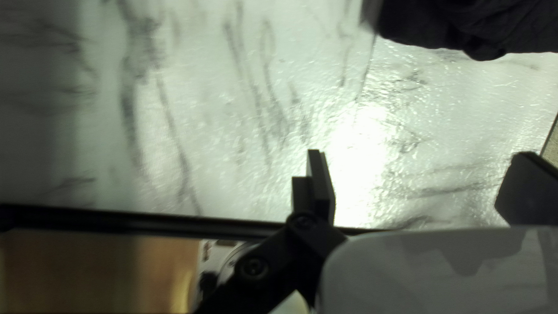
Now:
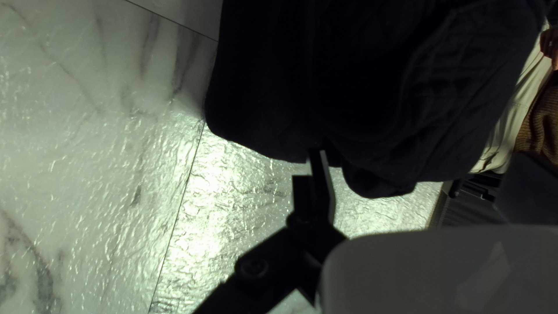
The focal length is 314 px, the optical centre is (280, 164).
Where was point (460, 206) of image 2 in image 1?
out of view
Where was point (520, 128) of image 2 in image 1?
out of view
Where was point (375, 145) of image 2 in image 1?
[478, 21]
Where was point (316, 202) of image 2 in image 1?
on the gripper
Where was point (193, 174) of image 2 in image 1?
[370, 69]
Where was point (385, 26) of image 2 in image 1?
out of view
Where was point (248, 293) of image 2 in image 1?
on the gripper
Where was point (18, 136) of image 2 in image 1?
[298, 51]
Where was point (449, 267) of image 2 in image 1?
on the gripper
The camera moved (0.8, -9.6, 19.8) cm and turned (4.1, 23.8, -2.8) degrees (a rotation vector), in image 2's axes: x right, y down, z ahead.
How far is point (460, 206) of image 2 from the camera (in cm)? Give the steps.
In image 1: out of view, so can't triangulate
Depth by eye ≈ 189.0 cm
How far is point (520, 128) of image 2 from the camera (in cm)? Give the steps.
In image 1: out of view, so can't triangulate
Depth by eye ≈ 104.0 cm
